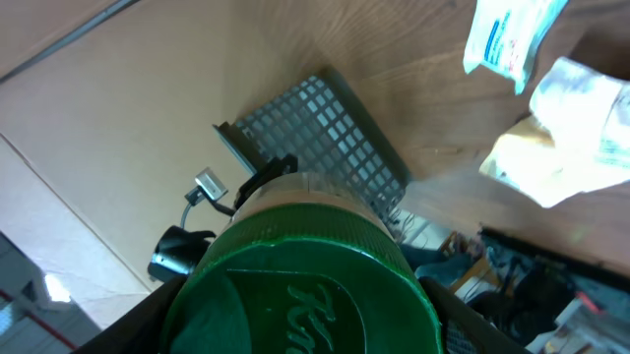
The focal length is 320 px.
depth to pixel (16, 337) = 258.4cm.
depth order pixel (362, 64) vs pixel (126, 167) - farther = Pixel (126, 167).
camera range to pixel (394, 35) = 45.7cm.
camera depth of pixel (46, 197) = 75.0cm.
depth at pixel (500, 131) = 41.8cm.
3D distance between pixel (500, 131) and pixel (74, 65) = 87.8cm.
